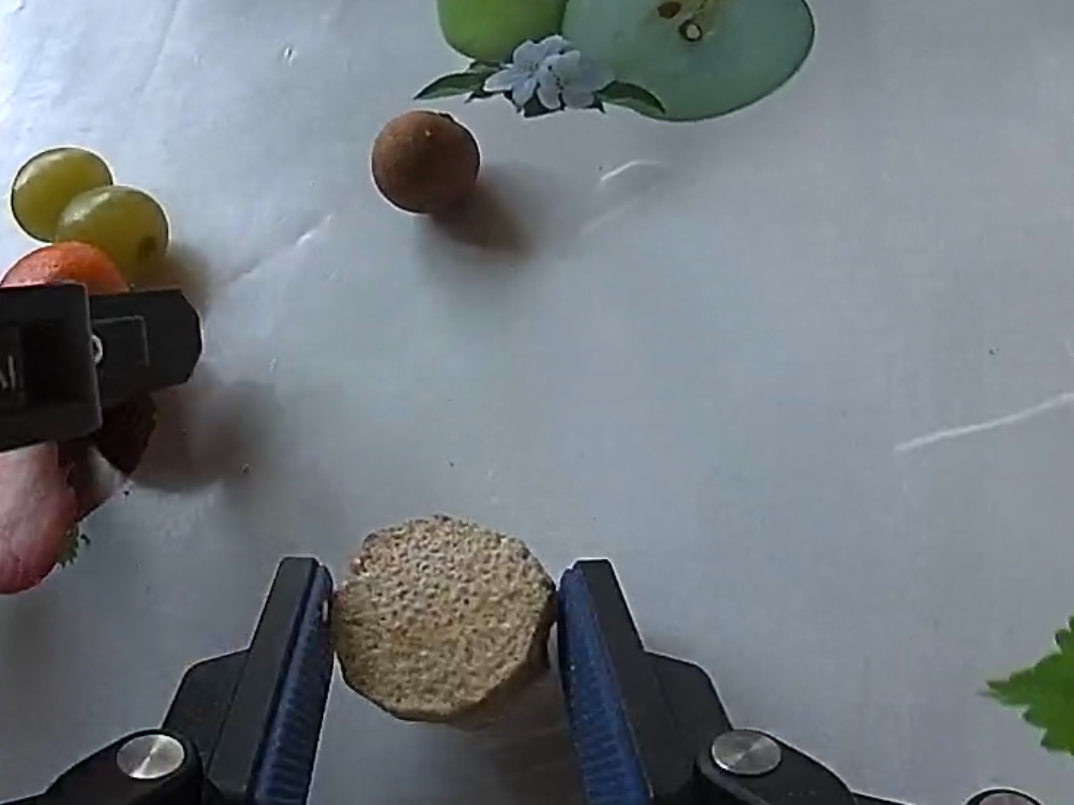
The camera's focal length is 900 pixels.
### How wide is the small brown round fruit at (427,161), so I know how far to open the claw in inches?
About 0.9 inches

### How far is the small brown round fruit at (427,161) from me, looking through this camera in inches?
About 6.9 inches

